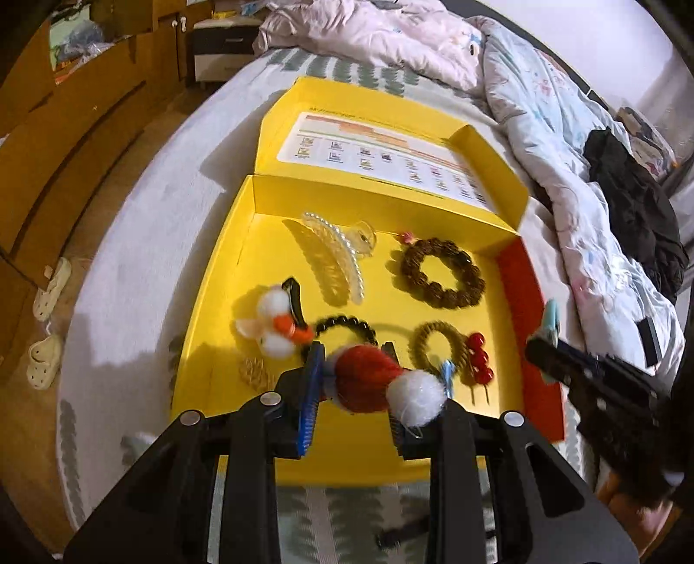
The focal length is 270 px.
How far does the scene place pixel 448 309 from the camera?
0.872ft

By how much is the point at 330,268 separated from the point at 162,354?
179 mm

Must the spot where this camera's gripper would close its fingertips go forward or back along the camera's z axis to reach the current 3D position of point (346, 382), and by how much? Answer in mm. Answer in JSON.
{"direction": "back", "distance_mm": 41}

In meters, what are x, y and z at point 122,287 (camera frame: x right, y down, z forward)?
(-0.229, 0.004, 0.200)

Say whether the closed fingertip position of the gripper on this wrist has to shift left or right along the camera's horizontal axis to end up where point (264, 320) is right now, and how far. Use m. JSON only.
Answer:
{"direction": "left", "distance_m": 0.063}

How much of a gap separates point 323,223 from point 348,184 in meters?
0.05

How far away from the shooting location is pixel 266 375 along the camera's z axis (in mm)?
198

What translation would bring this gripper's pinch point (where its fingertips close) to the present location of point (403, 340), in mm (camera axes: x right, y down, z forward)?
(51, 17, 109)

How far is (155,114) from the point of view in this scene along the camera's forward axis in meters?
0.81

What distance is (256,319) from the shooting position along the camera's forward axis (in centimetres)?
22.0

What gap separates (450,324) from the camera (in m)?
0.25

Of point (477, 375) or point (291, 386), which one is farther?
point (477, 375)

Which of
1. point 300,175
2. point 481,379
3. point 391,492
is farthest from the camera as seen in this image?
point 300,175

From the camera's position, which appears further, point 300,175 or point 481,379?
point 300,175

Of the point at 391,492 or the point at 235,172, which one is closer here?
the point at 391,492

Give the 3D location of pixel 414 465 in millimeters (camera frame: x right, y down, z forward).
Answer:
(55, 153, 183)

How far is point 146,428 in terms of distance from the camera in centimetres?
15.4

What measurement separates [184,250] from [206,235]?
0.090 ft

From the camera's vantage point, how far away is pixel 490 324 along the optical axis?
0.890 feet

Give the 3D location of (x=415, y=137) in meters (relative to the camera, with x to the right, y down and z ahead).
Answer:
(0.113, -0.245, 0.392)

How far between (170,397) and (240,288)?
0.12m

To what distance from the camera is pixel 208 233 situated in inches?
9.49

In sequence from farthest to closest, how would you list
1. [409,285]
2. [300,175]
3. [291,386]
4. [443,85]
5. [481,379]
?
[443,85]
[409,285]
[300,175]
[481,379]
[291,386]

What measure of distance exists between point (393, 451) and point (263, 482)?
0.590 feet

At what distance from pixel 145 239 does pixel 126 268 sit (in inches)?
1.55

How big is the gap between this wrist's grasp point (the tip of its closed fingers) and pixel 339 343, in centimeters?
9.7

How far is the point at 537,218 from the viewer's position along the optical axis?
397mm
